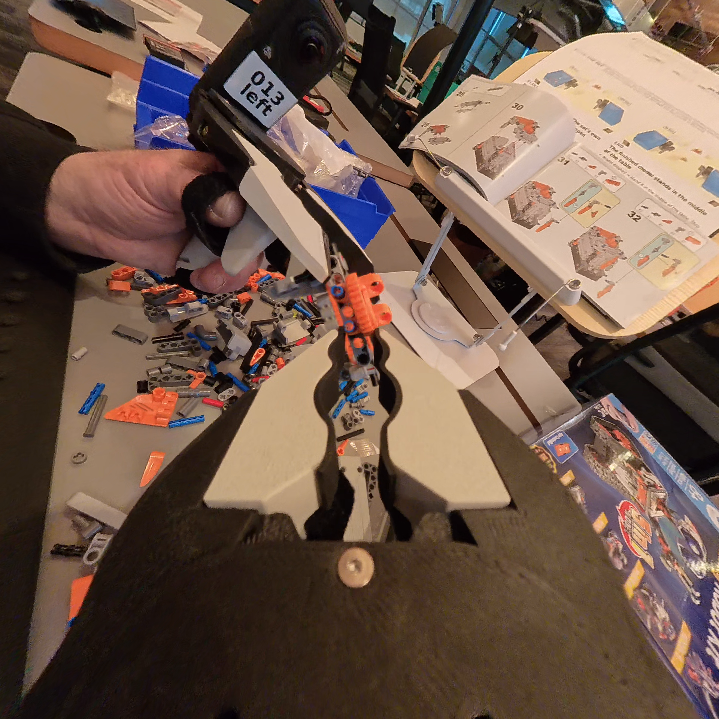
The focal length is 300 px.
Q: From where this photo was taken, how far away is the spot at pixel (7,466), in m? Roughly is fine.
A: Approx. 0.16 metres.
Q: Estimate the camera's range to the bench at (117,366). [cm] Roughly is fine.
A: Approx. 24 centimetres.
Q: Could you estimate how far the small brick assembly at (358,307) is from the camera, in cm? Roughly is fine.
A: Approx. 13 centimetres.
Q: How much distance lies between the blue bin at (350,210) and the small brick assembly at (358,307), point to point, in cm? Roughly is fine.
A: Approx. 32 centimetres.
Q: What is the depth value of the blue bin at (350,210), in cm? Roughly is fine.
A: Approx. 39 centimetres.
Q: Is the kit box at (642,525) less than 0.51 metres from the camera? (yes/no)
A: Yes.
